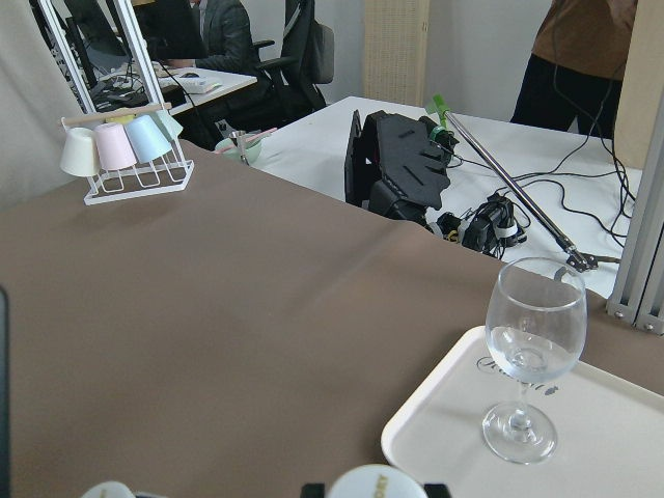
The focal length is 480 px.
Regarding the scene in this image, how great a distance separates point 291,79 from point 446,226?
209.7cm

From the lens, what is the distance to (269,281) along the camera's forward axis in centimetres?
74.4

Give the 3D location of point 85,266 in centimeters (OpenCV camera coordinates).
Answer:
(-44.3, 3.3, 85.7)

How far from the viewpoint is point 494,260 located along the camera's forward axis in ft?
2.317

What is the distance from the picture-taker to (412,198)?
875 mm

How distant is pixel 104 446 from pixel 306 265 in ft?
1.212

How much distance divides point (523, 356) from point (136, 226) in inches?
31.35

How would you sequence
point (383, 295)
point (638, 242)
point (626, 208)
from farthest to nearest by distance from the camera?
point (626, 208)
point (383, 295)
point (638, 242)

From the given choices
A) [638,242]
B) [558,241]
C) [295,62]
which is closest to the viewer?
[638,242]

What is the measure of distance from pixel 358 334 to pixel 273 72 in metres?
2.261

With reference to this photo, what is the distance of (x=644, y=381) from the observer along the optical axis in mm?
506

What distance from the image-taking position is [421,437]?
0.492m

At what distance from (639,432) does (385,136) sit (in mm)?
663

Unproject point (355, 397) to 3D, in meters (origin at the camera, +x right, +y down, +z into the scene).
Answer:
(0.025, 0.171, 0.545)

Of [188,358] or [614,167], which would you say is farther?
[614,167]

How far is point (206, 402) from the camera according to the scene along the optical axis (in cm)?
57.1

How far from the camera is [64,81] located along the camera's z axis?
5.268ft

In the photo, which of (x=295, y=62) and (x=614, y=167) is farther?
(x=295, y=62)

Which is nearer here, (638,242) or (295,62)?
(638,242)

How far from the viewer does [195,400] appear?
57.5 cm

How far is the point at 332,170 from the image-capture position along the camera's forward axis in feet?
4.121

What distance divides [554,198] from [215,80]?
168.6cm

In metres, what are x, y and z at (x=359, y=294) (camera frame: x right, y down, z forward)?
(0.038, 0.067, 0.689)
